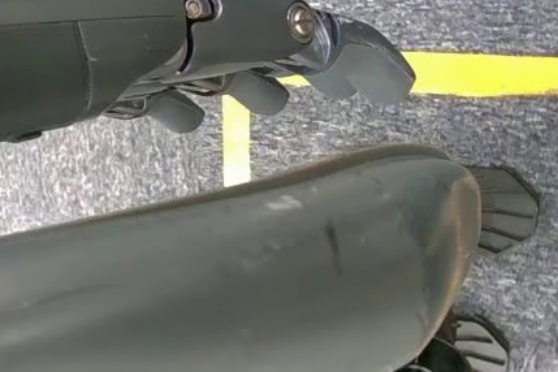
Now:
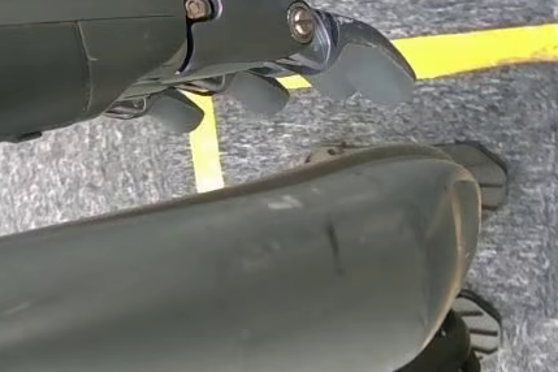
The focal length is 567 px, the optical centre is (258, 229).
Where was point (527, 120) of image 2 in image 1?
out of view
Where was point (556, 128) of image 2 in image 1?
out of view
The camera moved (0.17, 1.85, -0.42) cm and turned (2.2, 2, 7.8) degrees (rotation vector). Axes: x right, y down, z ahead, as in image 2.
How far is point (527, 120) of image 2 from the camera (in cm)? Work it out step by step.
In image 1: out of view, so can't triangulate
Depth by eye ≈ 55.2 cm
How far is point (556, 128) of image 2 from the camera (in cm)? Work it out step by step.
In image 1: out of view, so can't triangulate
Depth by eye ≈ 54.2 cm
